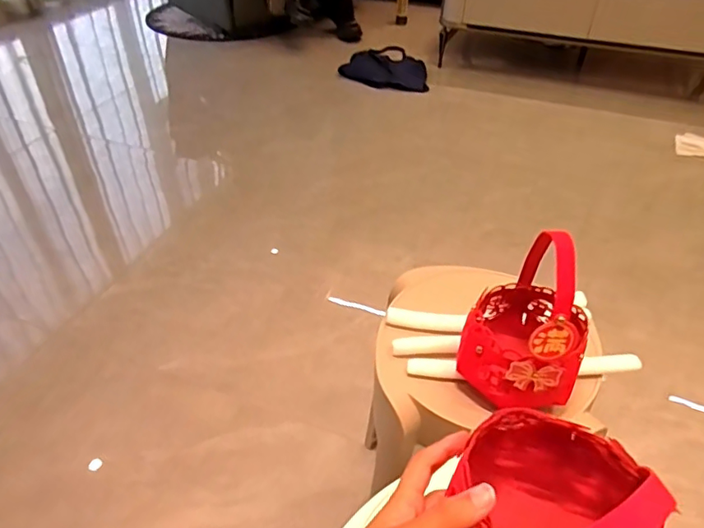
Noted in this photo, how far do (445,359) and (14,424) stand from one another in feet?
3.099

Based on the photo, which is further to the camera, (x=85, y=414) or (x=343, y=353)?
(x=343, y=353)

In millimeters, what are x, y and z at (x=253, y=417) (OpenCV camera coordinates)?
(-200, 313, 1085)

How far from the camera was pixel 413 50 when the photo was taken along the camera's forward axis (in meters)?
2.565

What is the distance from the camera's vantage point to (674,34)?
199.4 centimetres

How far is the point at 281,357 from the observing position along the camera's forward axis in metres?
1.176

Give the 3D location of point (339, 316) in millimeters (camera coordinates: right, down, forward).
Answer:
(-30, 121, 1237)

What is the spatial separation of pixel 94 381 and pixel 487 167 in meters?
1.303

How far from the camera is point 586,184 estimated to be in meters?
1.695

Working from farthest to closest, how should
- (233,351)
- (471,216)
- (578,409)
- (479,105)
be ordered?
(479,105) → (471,216) → (233,351) → (578,409)

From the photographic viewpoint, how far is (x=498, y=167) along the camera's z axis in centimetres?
175.3

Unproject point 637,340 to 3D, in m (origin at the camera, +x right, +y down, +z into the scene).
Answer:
(0.626, 0.167, 1.166)

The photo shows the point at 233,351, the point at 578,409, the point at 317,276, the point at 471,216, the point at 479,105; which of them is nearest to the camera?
the point at 578,409

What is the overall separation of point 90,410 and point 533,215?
1.269m

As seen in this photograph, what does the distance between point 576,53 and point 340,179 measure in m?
1.572

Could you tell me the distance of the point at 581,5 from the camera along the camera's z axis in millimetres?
2066

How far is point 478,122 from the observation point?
6.403ft

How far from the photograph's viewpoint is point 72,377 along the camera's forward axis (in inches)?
44.94

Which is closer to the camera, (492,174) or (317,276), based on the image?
(317,276)

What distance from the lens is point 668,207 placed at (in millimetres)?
1593

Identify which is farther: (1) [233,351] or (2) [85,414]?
(1) [233,351]

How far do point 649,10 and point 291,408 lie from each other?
1958 millimetres

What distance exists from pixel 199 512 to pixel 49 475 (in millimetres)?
291
